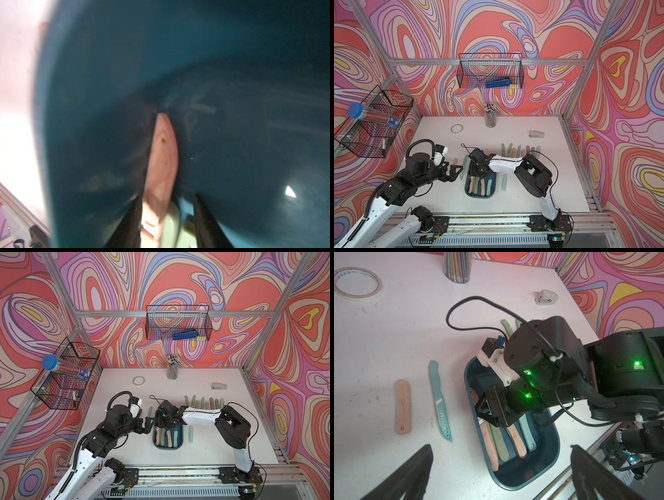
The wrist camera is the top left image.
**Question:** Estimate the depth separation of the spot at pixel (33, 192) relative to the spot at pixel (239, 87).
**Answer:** 19.7 cm

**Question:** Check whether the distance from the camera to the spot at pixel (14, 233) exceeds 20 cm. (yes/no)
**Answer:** Yes

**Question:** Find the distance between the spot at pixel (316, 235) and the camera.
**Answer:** 6.9 cm

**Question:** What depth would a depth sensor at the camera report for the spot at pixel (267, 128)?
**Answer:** 7.0 cm

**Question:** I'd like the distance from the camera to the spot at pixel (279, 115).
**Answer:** 6.6 cm

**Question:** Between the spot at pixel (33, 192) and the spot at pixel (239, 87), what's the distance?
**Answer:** 37.1 cm

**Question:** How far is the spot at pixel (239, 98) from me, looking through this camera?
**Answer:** 7.3 cm

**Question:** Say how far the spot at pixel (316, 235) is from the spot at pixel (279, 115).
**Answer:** 6.3 cm

